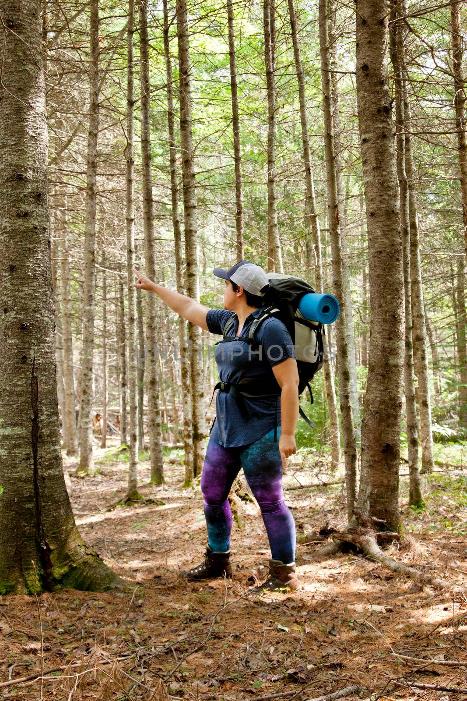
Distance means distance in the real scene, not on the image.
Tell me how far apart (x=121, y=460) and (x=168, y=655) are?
14650 millimetres

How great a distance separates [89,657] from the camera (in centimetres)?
248

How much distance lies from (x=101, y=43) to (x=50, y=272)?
33.8 feet

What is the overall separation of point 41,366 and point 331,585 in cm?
278

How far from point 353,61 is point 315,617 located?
37.1 feet

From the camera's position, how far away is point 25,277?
11.4ft

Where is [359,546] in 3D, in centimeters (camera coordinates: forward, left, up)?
(429, -113, -174)

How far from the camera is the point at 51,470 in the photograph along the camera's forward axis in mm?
3520

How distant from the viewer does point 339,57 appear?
9.76m

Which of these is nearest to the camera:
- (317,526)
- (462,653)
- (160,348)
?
(462,653)

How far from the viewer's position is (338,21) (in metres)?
10.7

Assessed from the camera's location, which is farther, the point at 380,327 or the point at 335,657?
the point at 380,327

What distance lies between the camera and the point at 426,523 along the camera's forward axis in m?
5.60

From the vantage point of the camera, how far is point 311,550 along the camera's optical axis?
4688 millimetres

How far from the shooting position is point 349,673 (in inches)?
94.4

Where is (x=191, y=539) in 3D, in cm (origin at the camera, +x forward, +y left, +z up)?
(598, 53, -234)

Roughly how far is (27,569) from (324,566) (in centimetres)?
238

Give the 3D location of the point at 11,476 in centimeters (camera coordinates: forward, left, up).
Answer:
(338, 156, -89)

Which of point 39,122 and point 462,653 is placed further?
point 39,122

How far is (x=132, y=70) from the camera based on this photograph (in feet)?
28.0

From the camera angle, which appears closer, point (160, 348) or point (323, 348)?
point (323, 348)

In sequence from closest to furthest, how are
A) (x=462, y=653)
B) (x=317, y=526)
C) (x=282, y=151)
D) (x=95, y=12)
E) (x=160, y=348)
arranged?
1. (x=462, y=653)
2. (x=317, y=526)
3. (x=95, y=12)
4. (x=282, y=151)
5. (x=160, y=348)

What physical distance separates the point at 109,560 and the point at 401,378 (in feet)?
11.4
